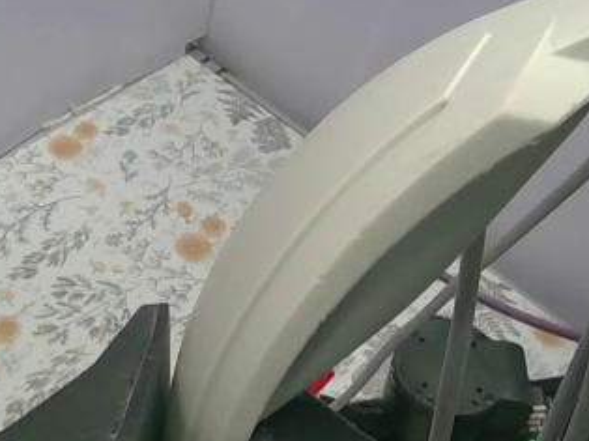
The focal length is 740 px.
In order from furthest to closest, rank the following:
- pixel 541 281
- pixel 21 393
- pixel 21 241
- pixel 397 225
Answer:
pixel 541 281
pixel 21 241
pixel 21 393
pixel 397 225

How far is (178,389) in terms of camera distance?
0.10m

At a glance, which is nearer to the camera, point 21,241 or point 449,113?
point 449,113

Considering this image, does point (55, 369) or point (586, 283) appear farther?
point (586, 283)

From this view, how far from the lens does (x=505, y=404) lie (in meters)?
0.38

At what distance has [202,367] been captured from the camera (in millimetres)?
91

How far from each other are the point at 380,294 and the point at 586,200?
0.80 meters

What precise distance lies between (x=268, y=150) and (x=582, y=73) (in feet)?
2.80

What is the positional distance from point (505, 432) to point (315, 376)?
1.081 feet

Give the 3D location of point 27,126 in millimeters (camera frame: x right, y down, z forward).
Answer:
(-319, -113, 848)

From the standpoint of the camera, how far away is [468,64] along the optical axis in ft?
0.30

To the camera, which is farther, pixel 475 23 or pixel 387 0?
pixel 387 0

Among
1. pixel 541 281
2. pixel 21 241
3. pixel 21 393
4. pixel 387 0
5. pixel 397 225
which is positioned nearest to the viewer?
pixel 397 225

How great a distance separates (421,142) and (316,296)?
0.069ft

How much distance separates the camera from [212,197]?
0.86 m

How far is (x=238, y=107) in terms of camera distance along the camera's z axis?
97.7 centimetres

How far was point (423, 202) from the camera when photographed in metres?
0.09

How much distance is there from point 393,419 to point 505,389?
5.9 cm

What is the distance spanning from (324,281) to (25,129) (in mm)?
836

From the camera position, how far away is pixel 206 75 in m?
1.00

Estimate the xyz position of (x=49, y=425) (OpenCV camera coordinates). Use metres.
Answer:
(-0.029, 0.024, 0.082)

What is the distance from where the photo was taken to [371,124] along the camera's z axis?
0.09m

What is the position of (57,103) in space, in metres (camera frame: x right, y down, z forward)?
(-0.290, -0.143, 0.871)
